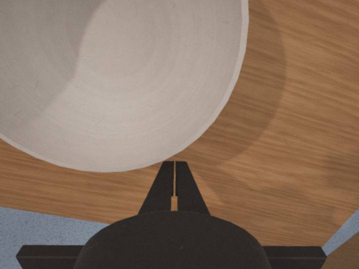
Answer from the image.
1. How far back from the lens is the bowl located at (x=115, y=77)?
Maybe 16.0 centimetres.
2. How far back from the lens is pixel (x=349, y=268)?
Maybe 157.6 centimetres.
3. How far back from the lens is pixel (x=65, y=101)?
Maybe 15.3 centimetres.
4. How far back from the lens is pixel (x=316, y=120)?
Maybe 19.0 centimetres.
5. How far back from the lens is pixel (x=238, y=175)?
Maybe 21.4 centimetres.
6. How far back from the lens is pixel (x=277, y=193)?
Maybe 22.8 centimetres.
